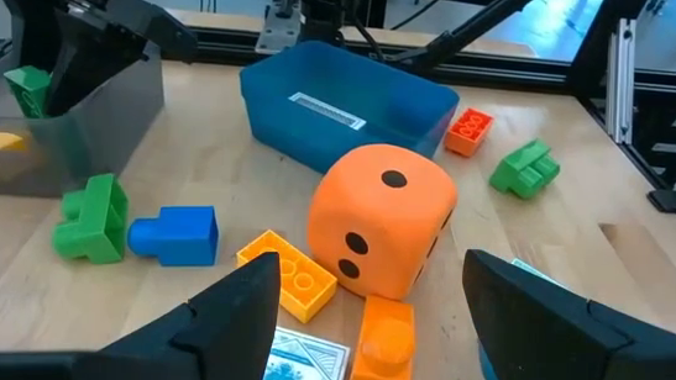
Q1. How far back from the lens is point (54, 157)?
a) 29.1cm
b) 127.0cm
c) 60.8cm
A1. a

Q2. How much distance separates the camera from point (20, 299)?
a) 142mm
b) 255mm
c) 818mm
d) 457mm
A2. b

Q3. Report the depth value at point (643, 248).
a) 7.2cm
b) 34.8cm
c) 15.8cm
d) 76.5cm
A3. b

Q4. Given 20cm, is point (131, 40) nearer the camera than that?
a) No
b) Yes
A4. a

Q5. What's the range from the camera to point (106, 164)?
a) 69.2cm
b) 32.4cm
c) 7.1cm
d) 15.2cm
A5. b

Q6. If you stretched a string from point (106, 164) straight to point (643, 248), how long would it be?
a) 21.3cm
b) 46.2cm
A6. b

